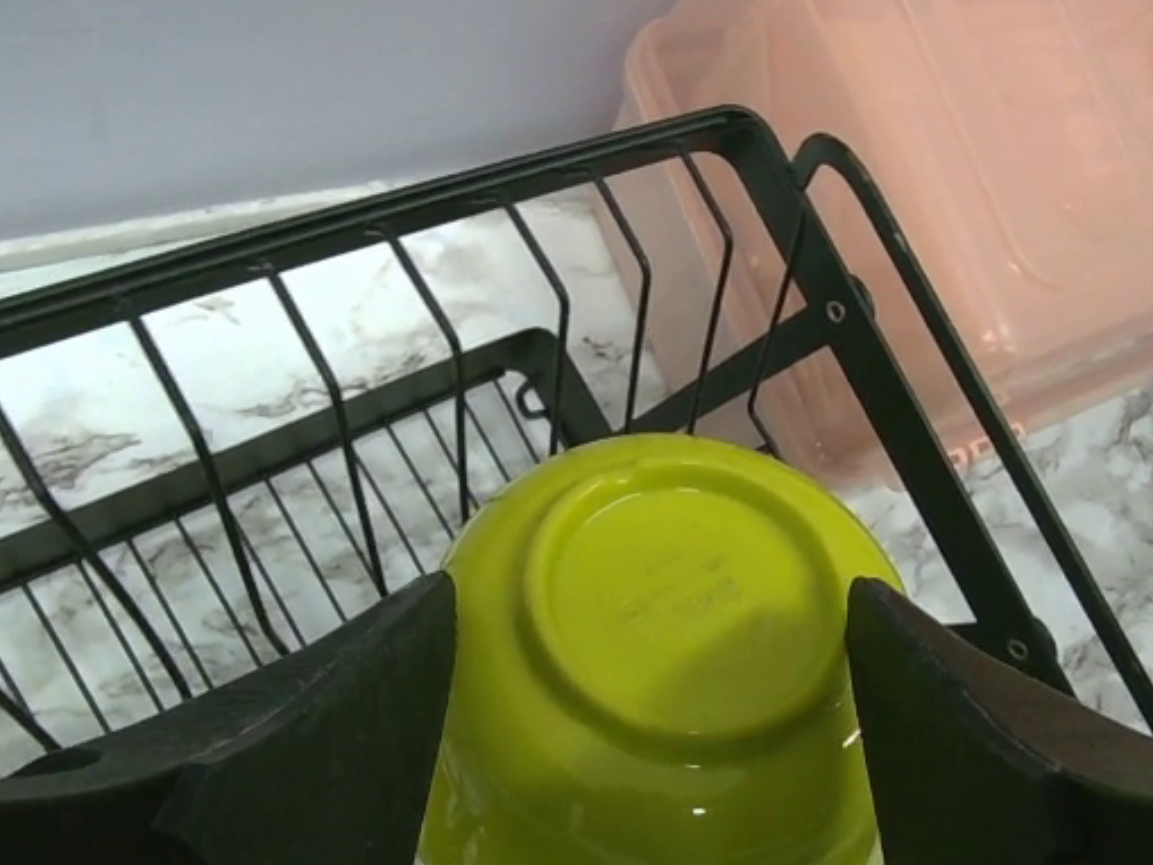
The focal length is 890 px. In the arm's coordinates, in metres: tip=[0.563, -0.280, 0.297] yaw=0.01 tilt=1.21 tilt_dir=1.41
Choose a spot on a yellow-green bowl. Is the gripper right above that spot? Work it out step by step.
Yellow-green bowl: pixel (651, 723)
Going straight down, the gripper lands at: (647, 598)
Error right in the picture ≈ -0.002 m
Error up in the picture ≈ -0.020 m
Picture right, in the arm's axes = (cos(yaw), sin(yaw)) = (cos(0.01), sin(0.01)) = (1.000, 0.010)
Picture up, in the arm's axes = (-sin(yaw), cos(yaw)) = (-0.010, 1.000)
Move = error right * picture right + error up * picture up = -0.002 * (1.000, 0.010) + (-0.020) * (-0.010, 1.000) = (-0.002, -0.020) m
Target = tip + move = (0.563, -0.280) + (-0.002, -0.020) = (0.561, -0.300) m
Length of the move = sqrt((-0.002)^2 + (-0.020)^2) = 0.02010 m
Lined up (within 0.02 m)? 0.02010 >= 0.02, so no
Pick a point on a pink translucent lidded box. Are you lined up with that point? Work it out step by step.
Pink translucent lidded box: pixel (1047, 134)
Going straight down, the gripper lands at: (647, 598)
Error right in the picture ≈ 0.168 m
Error up in the picture ≈ 0.184 m
Picture right, in the arm's axes = (cos(yaw), sin(yaw)) = (cos(0.01), sin(0.01)) = (1.000, 0.010)
Picture up, in the arm's axes = (-sin(yaw), cos(yaw)) = (-0.010, 1.000)
Move = error right * picture right + error up * picture up = 0.168 * (1.000, 0.010) + 0.184 * (-0.010, 1.000) = (0.166, 0.186) m
Target = tip + move = (0.563, -0.280) + (0.166, 0.186) = (0.729, -0.094) m
Length of the move = sqrt(0.166^2 + 0.186^2) = 0.249 m
Lined up (within 0.02 m)? 0.249 >= 0.02, so no
